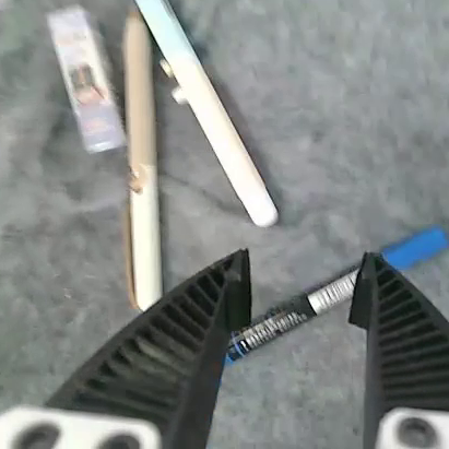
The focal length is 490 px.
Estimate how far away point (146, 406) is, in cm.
8.1
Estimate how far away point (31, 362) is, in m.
0.23
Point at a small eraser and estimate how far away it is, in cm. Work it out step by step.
Location: (75, 36)
Opposite edges: (67, 7), (108, 149)
Size in the image = sqrt((108 - 67)^2 + (149 - 7)^2) = 148 px
Real size ≈ 6.2 cm
Distance from the camera = focal length * real size / size in the image = 490 * 6.2 / 148 = 20.5 cm
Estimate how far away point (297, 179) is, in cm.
21.1
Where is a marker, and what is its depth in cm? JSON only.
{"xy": [279, 320], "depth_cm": 21.2}
